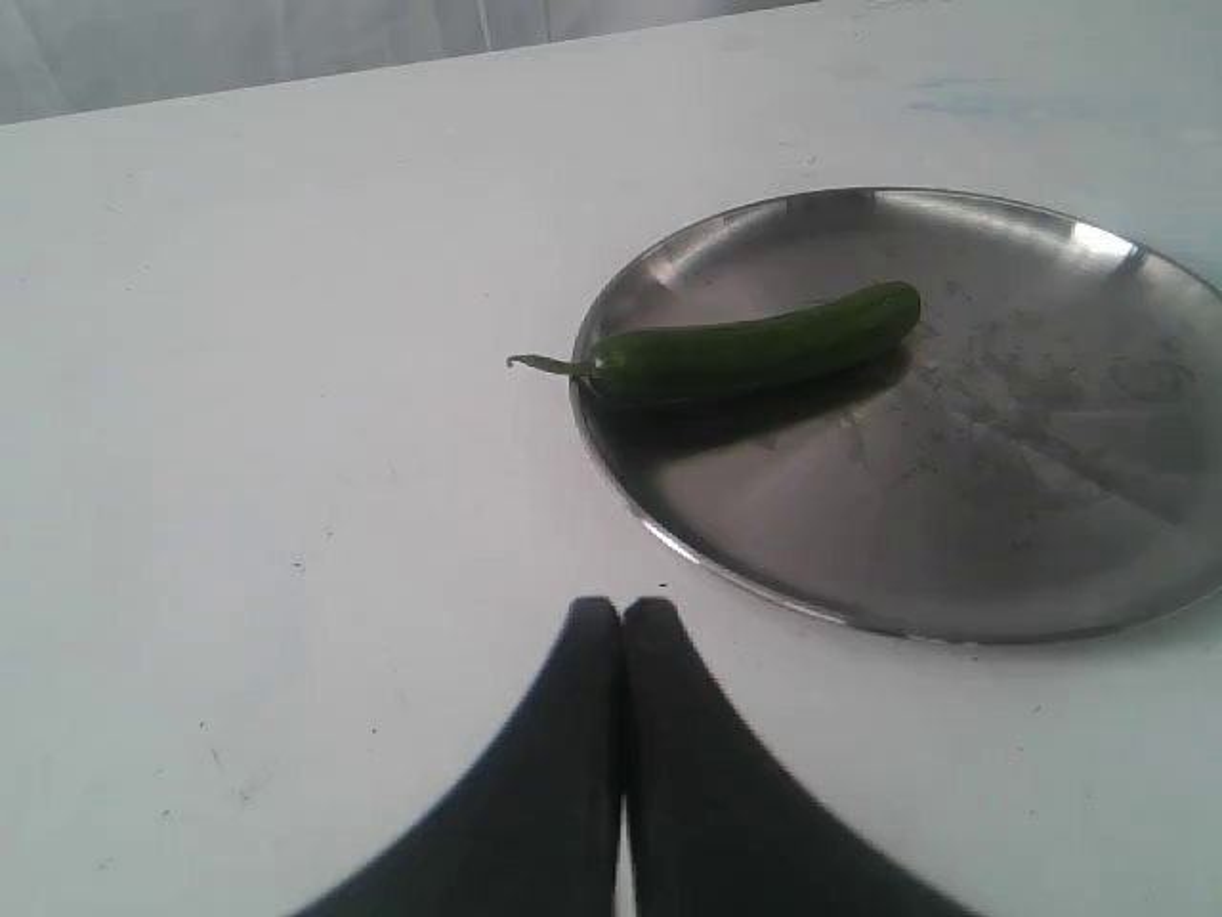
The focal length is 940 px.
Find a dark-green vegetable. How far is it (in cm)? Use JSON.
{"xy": [755, 344], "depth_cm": 35.5}
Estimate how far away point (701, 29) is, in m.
0.718
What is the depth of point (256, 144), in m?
0.598
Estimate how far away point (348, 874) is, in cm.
23.5
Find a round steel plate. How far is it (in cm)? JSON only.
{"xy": [1068, 556], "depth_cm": 29.6}
